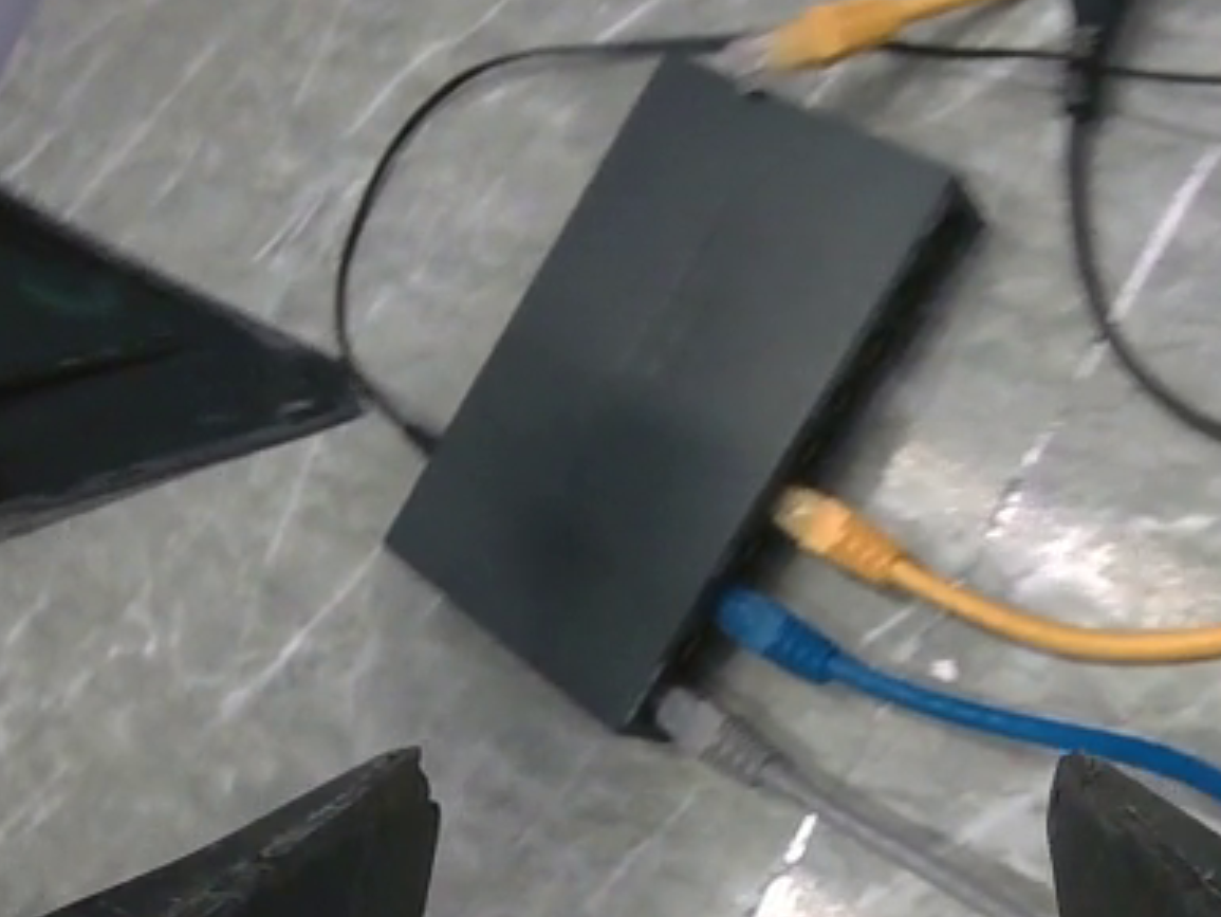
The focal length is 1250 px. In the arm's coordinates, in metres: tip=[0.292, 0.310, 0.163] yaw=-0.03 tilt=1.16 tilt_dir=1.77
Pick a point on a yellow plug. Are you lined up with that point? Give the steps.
Yellow plug: at (822, 528)
Going straight down, the gripper lands at: (1068, 852)
Gap right in the picture ≈ -0.049 m
Gap up in the picture ≈ 0.077 m
Picture right, in the arm's axes = (cos(yaw), sin(yaw)) = (cos(-0.03), sin(-0.03)) = (1.000, -0.030)
Picture up, in the arm's axes = (-sin(yaw), cos(yaw)) = (0.030, 1.000)
Move = gap right × picture right + gap up × picture up = -0.049 × (1.000, -0.030) + 0.077 × (0.030, 1.000) = (-0.047, 0.078) m
New position = tip + move = (0.292, 0.310) + (-0.047, 0.078) = (0.245, 0.388) m
Distance to move = √((-0.047)² + 0.078²) = 0.091 m
Lined up (within 0.02 m)? 0.091 ≥ 0.02, so no
